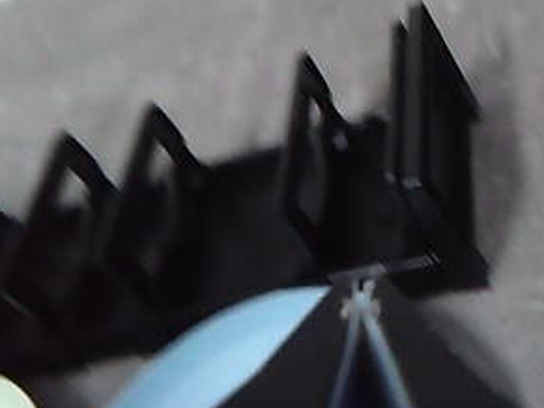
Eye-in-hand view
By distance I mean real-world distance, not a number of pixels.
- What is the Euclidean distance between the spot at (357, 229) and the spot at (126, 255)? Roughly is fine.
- approximately 11 cm
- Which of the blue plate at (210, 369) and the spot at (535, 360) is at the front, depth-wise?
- the spot at (535, 360)
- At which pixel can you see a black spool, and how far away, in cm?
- can't see any black spool
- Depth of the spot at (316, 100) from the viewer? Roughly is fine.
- approximately 43 cm
